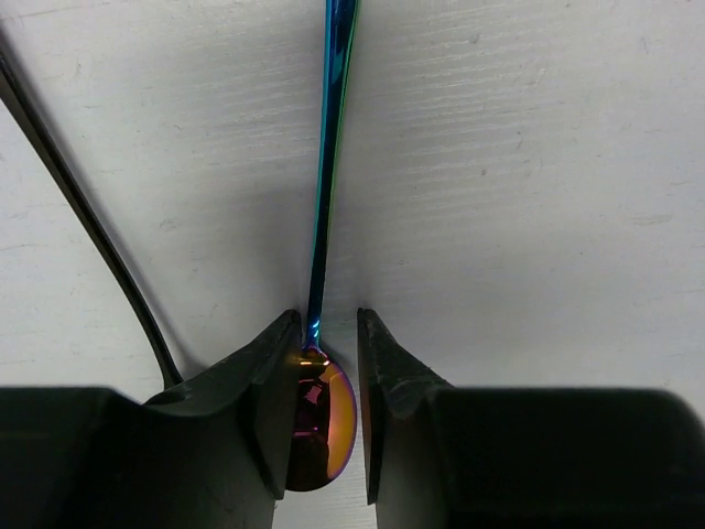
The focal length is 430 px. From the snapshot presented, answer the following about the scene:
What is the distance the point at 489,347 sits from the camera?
0.159 m

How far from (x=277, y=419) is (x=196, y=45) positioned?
0.093 metres

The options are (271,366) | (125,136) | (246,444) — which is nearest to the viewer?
(246,444)

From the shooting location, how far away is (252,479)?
0.266ft

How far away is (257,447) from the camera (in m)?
0.081

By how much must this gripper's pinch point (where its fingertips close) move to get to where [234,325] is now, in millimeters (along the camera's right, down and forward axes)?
(-33, 3, 2)

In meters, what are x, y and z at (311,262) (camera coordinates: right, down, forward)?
(-0.011, -0.002, 0.138)

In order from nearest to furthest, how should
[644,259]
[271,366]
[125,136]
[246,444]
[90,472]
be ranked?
[90,472] < [246,444] < [271,366] < [125,136] < [644,259]

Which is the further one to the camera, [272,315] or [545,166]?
[272,315]

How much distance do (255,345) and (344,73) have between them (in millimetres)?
71

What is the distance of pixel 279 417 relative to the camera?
4.14 inches

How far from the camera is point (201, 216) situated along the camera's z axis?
129 millimetres

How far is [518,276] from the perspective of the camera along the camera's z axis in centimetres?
14.2

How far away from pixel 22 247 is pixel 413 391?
130 mm

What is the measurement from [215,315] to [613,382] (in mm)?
155

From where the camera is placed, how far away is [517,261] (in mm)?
139

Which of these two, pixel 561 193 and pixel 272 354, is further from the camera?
pixel 561 193

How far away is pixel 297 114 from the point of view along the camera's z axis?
0.114m

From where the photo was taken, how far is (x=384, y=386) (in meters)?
0.081

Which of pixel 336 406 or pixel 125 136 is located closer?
pixel 125 136

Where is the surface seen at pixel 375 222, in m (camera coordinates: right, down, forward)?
(0.009, -0.014, 0.131)

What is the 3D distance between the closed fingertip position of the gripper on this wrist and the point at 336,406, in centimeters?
3.2

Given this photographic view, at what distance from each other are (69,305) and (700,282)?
21.4 cm

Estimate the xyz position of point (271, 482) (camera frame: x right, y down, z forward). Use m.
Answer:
(-0.017, 0.049, 0.098)

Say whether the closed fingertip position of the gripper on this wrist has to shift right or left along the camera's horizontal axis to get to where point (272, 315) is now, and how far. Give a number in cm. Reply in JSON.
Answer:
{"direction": "left", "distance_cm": 1.9}

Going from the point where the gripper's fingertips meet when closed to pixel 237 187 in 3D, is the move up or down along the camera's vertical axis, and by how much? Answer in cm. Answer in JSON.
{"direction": "up", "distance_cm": 4.0}

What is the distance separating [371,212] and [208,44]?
0.061m
